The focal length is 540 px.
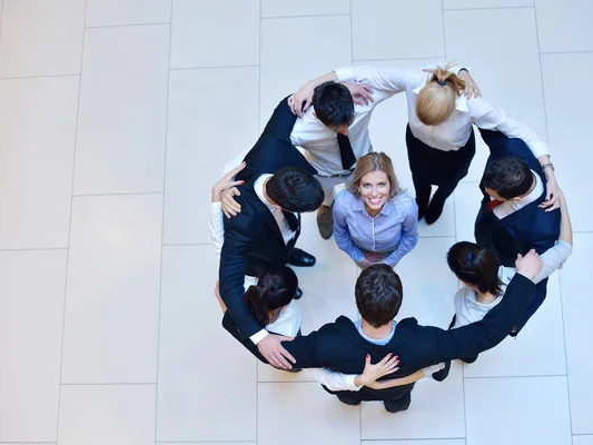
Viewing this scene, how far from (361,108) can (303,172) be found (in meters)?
0.46

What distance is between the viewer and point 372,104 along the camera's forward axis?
2304mm

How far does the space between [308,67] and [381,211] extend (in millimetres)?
1445

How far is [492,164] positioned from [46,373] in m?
2.57

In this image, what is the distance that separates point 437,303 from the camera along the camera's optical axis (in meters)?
2.90

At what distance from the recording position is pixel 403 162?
3097mm

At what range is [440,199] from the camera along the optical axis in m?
2.79

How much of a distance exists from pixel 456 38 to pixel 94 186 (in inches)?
91.9

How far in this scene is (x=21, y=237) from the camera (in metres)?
3.21

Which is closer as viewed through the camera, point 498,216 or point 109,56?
point 498,216

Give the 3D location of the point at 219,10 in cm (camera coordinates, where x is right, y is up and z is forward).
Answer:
(-48, 133, 341)

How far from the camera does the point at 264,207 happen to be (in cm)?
210

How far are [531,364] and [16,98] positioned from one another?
3.39 meters

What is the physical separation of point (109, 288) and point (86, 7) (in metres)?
1.84

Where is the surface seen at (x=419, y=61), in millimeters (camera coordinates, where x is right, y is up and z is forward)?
(733, 954, 3223)

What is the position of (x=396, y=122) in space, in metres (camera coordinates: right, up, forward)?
(0.58, 0.58, 3.15)

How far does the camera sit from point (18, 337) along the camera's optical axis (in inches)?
122

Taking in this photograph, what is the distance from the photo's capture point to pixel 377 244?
2359mm

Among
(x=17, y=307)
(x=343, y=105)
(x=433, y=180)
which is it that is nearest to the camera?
(x=343, y=105)

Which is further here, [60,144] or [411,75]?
[60,144]

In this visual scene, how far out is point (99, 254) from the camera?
10.3 feet

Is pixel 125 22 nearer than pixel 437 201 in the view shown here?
No

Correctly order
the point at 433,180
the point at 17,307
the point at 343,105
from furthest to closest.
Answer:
the point at 17,307 > the point at 433,180 > the point at 343,105
